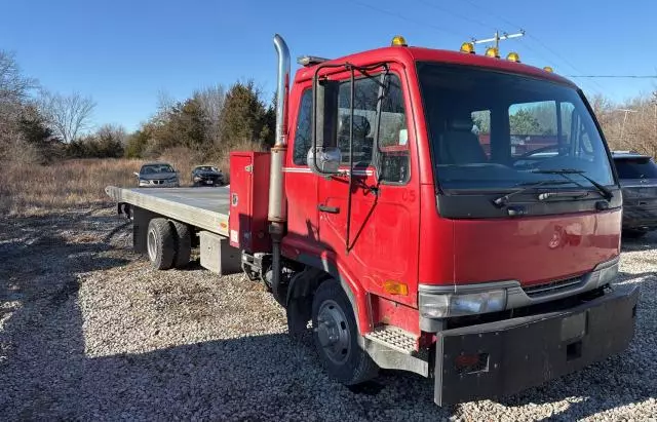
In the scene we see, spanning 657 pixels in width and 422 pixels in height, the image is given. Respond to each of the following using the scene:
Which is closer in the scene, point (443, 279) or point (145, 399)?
point (443, 279)

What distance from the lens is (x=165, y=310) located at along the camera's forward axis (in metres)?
5.81

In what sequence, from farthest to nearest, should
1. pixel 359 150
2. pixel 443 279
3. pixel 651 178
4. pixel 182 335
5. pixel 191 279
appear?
pixel 651 178 → pixel 191 279 → pixel 182 335 → pixel 359 150 → pixel 443 279

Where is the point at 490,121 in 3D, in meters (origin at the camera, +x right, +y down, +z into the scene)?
(1.09, -0.60, 3.41)

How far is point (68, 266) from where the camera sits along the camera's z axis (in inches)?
325

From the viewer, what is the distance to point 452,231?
2.83m

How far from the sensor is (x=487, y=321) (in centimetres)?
311

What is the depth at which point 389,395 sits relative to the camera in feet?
12.4

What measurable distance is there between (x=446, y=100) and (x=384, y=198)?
74cm

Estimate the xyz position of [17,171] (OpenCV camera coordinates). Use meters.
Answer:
(-16.11, -2.02, 26.23)

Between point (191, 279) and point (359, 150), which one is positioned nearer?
point (359, 150)

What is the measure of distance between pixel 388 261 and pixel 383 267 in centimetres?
7

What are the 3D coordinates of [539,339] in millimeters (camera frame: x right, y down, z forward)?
(1251, 761, 2998)

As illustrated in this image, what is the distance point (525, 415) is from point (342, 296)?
59.1 inches

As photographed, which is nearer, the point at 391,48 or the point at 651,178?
the point at 391,48

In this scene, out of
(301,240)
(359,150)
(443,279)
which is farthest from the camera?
(301,240)

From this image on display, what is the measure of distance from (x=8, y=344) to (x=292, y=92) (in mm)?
3575

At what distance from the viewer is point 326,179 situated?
3.64 metres

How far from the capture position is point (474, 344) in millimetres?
2816

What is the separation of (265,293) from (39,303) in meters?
2.72

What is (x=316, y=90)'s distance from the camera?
133 inches

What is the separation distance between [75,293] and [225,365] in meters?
3.33

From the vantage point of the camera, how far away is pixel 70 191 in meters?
21.9
